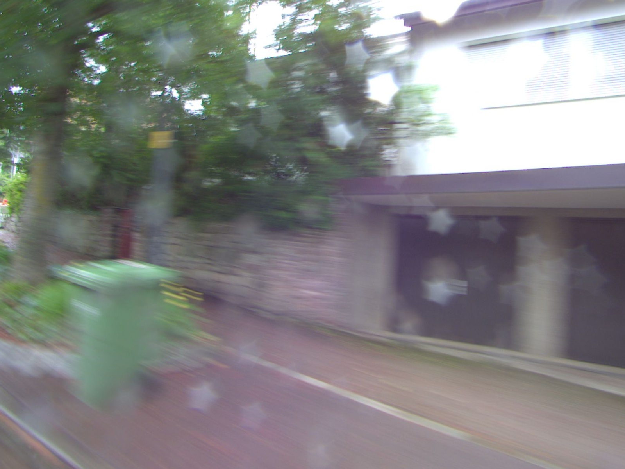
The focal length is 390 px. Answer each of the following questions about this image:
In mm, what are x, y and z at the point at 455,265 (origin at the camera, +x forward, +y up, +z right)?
(7132, -573, 2701)

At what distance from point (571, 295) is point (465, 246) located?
1880 mm

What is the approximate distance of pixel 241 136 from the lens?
7919 millimetres

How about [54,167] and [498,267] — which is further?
[498,267]

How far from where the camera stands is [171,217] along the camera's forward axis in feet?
30.6

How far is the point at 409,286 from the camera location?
295 inches

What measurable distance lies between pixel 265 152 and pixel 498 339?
5570mm

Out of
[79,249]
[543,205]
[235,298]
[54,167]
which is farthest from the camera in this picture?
[79,249]

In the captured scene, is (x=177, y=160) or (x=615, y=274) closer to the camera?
(x=615, y=274)

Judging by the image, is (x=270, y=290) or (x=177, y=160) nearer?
(x=270, y=290)

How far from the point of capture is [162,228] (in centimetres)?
494

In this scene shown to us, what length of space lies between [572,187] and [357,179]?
4.35 m

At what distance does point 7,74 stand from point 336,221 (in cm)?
510

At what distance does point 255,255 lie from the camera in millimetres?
7359

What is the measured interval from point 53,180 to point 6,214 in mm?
16580

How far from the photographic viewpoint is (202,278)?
8.42 meters

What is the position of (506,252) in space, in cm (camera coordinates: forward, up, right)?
(671, -30, 347)

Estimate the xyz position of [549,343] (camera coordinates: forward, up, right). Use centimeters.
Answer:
(635, -180, 407)

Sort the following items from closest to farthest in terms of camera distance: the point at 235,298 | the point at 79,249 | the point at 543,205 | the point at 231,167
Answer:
the point at 543,205 < the point at 235,298 < the point at 231,167 < the point at 79,249

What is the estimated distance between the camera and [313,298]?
7.27 meters

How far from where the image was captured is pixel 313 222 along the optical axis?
25.4 feet

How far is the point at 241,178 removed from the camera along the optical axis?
25.9 feet

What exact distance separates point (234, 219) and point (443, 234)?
410 cm
